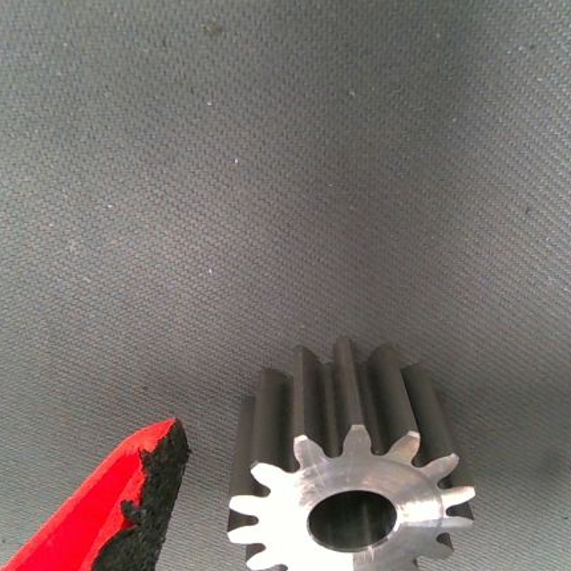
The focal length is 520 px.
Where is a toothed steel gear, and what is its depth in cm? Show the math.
Pixel: (349, 484)
Opposite edges: (234, 461), (467, 475)
Span in the image = √((467 - 234)² + (475 - 461)²) = 233 px
Actual span ≈ 3.8 cm
Depth = focal length × actual span / span in the image = 520 × 3.8 / 233 = 8.5 cm
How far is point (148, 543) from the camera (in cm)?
7.6
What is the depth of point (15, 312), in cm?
9.0
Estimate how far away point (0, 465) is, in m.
0.107
